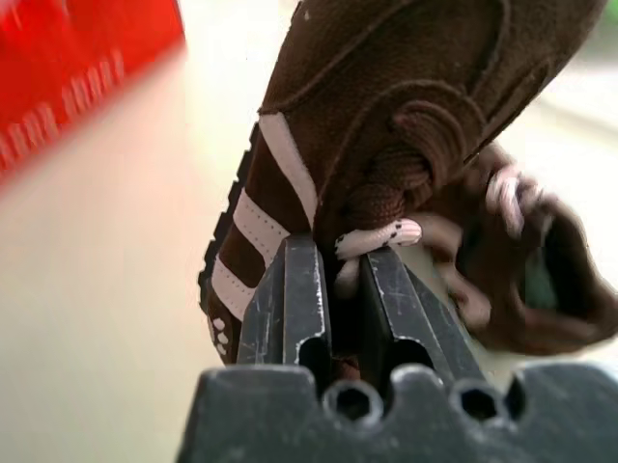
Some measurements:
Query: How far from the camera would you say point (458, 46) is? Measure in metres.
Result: The camera is 0.069m from point (458, 46).
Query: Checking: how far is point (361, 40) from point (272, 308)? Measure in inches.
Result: 2.0in or so.
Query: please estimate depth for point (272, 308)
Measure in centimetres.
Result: Point (272, 308) sits about 6.8cm away.
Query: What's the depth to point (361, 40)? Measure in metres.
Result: Somewhere near 0.070m.
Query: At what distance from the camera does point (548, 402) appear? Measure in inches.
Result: Roughly 1.8in.
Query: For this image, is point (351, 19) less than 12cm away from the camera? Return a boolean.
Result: true
